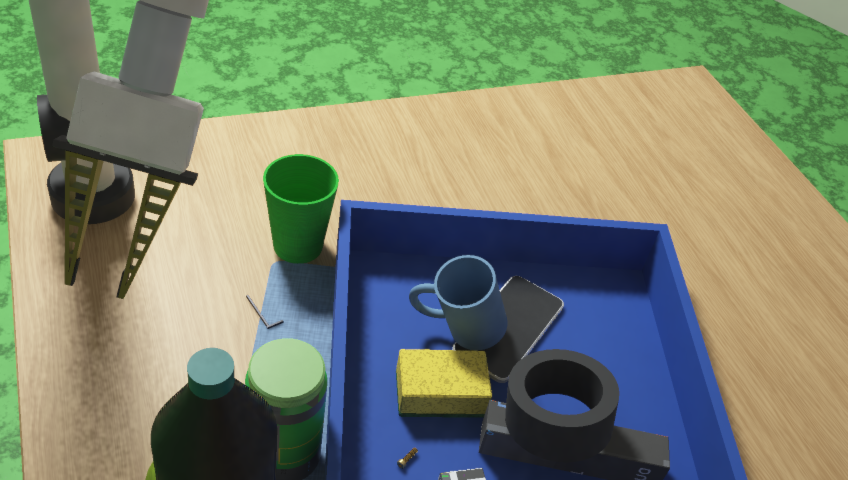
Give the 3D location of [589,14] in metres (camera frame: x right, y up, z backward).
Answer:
(0.545, 0.742, -2.940)

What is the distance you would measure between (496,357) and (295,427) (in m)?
0.285

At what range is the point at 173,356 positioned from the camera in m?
0.955

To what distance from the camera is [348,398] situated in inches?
37.14

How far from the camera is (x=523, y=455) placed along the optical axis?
2.978ft

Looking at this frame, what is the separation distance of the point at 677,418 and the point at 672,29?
2220mm

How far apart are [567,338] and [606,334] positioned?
5.0 centimetres

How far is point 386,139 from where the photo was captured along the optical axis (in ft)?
4.128

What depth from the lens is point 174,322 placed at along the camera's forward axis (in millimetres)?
987

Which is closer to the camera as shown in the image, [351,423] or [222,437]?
[222,437]

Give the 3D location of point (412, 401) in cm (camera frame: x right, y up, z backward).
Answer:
(-1.2, -16.6, -91.6)

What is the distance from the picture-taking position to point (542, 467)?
3.005 ft

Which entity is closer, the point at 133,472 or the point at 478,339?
the point at 133,472

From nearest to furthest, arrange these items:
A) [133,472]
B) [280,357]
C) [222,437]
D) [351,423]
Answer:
[222,437] < [280,357] < [133,472] < [351,423]

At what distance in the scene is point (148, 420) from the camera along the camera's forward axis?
89.7 centimetres

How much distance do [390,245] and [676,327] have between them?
349mm

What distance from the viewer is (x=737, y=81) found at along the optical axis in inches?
109.15

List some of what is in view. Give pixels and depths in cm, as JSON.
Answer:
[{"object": "cup", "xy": [298, 219], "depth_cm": 100.5}]
